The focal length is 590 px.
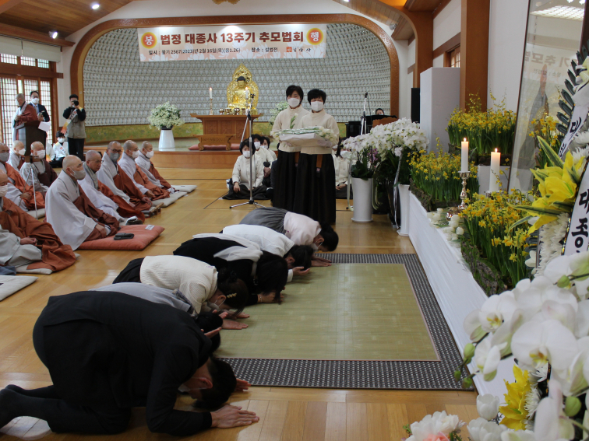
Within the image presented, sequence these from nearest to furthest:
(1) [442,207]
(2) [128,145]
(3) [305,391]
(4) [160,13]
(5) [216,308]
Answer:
1. (3) [305,391]
2. (5) [216,308]
3. (1) [442,207]
4. (2) [128,145]
5. (4) [160,13]

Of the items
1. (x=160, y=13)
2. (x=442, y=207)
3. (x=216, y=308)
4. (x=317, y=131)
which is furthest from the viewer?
(x=160, y=13)

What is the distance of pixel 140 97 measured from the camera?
15054 mm

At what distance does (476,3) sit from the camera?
553cm

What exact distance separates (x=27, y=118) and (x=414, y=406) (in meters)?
10.6

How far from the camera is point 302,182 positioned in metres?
6.05

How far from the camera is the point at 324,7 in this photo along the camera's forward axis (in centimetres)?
1260

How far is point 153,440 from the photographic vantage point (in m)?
2.29

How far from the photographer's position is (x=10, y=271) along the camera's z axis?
15.0ft

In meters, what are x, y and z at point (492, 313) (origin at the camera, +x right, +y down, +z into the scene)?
(0.23, 0.11, 0.68)

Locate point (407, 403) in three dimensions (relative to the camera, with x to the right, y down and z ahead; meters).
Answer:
(0.49, 0.79, 2.53)

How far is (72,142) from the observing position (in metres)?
11.5

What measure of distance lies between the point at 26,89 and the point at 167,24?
3326mm

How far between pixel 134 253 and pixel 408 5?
581cm

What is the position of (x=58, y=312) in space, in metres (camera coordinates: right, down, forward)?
(-0.88, 0.35, 2.21)

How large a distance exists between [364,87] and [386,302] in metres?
10.8

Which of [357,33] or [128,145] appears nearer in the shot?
[128,145]

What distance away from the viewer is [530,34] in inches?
147

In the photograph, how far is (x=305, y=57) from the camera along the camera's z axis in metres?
12.5

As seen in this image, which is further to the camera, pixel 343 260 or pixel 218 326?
pixel 343 260

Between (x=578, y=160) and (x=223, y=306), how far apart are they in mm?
2673

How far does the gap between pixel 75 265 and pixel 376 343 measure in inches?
114
